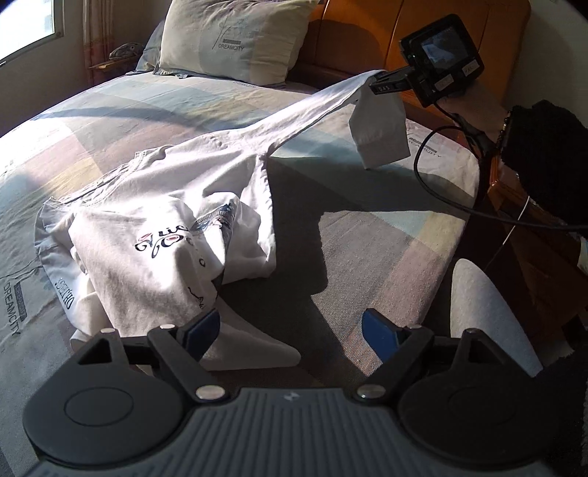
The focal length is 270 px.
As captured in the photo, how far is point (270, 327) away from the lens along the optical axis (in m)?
0.259

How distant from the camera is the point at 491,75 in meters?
0.483

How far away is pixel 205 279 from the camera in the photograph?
0.207 m

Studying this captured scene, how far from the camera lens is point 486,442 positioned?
0.114ft

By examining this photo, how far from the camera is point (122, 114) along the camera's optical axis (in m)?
0.606

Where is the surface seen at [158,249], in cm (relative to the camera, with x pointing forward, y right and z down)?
(19.7, -10.4, 0.1)

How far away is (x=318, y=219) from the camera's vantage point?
1.212 ft

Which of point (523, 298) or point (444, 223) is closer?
point (444, 223)

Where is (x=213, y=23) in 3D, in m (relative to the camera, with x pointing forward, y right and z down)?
(0.688, -0.272, -0.783)

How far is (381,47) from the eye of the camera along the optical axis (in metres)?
0.640

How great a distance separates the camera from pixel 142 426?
0.045 m

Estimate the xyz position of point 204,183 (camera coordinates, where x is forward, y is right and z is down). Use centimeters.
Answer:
(36.7, -12.4, -9.1)

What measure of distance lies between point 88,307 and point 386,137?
1.500 ft

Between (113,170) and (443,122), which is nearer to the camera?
(113,170)

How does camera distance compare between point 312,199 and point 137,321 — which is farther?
point 312,199

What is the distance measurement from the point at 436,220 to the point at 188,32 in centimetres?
103.8

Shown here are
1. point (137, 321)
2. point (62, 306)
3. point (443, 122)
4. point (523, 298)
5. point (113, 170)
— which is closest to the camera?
point (137, 321)

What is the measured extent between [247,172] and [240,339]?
257 mm

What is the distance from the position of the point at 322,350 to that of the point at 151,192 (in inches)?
13.10

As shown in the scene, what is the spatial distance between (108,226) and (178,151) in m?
0.264

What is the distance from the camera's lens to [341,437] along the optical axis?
4.6 cm

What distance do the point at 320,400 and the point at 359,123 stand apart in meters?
0.417

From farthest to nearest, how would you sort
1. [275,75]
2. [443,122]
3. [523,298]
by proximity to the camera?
[275,75]
[443,122]
[523,298]
